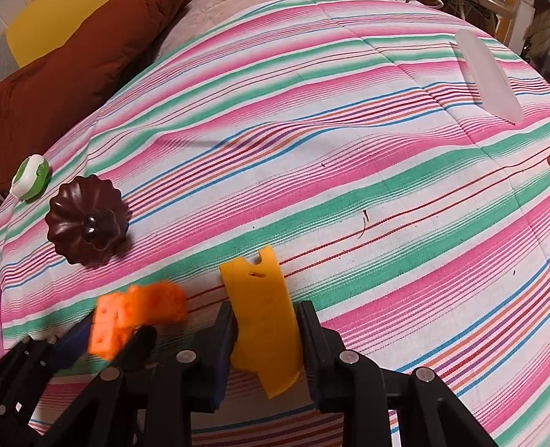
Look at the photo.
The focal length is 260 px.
**From where this photo was taken, how far away is the spot at pixel (285, 421) in mm? Return JSON.**
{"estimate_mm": 99}

**Which one is deeper in the image, the spot at pixel (445, 255) or the spot at pixel (355, 113)? Return JSON.**
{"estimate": "spot at pixel (355, 113)"}

**Say the depth of the spot at pixel (174, 34). Measure in mm. Return JSON.**
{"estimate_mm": 351}

**For this image, determine the depth of the spot at pixel (102, 239). Measure in mm. Return JSON.**
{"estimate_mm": 122}

**what is distance between the spot at pixel (91, 242) and the spot at pixel (79, 238)
Measure in mm. Return JSON.**
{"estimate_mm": 23}

